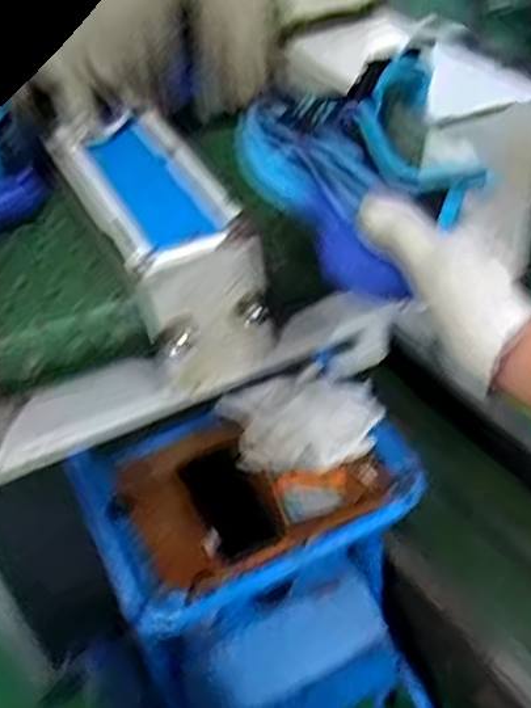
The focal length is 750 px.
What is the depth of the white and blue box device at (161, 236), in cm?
74.3
